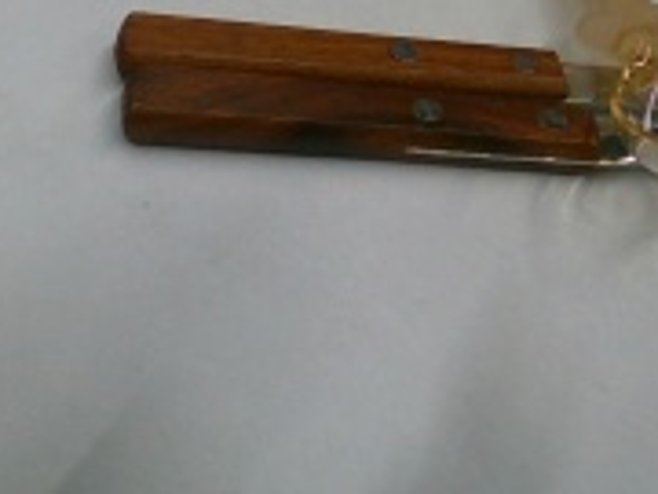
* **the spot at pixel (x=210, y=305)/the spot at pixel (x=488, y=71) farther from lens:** the spot at pixel (x=488, y=71)
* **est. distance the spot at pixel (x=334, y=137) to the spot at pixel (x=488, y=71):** 3.9 cm
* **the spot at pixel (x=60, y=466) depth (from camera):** 12.0 cm
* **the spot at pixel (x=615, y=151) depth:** 17.3 cm
